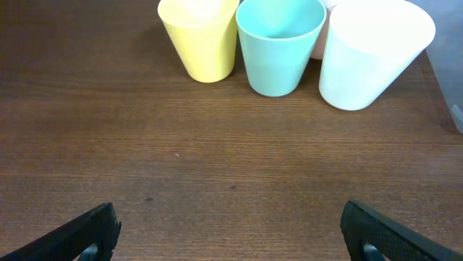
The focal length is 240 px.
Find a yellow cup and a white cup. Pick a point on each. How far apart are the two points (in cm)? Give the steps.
Yellow cup: at (189, 18), depth ≈ 25.7 cm
White cup: at (381, 31), depth ≈ 19.4 cm
Difference across the image ≈ 17.7 cm
Depth difference = 25.7 - 19.4 = 6.3 cm
Distance = sqrt(difference across the image^2 + depth difference^2) = sqrt(17.7^2 + 6.3^2) = 18.8 cm
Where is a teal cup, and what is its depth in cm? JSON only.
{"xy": [280, 24], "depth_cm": 24.6}
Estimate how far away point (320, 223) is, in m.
0.191
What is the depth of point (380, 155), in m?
0.217
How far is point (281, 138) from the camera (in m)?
0.234
